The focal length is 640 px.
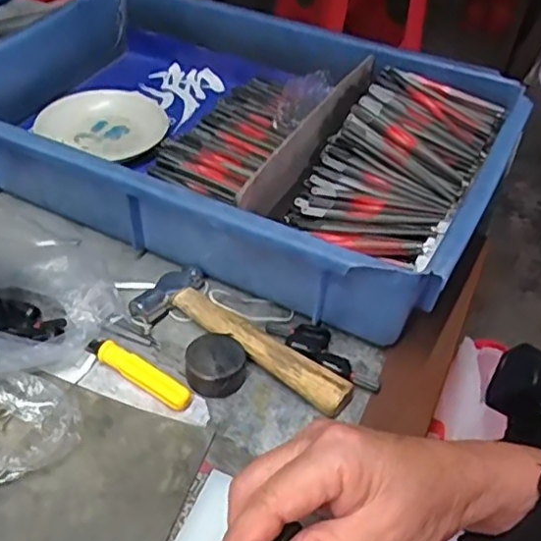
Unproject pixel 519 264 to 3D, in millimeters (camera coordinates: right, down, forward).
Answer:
(591, -11, 1579)

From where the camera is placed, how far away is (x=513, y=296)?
4.826 feet

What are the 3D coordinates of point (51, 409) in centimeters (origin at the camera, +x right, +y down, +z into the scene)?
(-13.3, 8.5, 37.4)

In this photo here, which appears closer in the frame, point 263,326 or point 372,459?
point 372,459

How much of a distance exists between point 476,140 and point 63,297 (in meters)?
0.366

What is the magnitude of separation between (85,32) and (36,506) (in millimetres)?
509

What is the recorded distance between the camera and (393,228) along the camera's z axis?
1.661 ft

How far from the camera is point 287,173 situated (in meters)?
0.488

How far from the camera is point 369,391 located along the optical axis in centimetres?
41.0

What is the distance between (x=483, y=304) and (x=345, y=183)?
973 mm

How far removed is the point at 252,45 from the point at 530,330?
99.3 centimetres

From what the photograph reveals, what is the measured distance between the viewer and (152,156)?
549 mm

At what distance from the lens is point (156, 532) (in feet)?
1.087

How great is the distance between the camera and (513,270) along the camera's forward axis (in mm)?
1561

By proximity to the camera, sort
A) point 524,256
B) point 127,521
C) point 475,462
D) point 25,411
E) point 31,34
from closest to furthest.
point 475,462, point 127,521, point 25,411, point 31,34, point 524,256

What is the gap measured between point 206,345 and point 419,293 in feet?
0.448

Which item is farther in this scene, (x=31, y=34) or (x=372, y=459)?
(x=31, y=34)

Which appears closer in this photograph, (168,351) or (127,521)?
(127,521)

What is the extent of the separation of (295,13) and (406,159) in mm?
1704

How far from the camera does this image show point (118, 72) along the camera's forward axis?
2.305ft

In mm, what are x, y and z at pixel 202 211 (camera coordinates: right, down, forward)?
(-44, -38, 416)

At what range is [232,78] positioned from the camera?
27.45 inches

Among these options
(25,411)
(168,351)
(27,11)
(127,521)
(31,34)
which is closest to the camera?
(127,521)
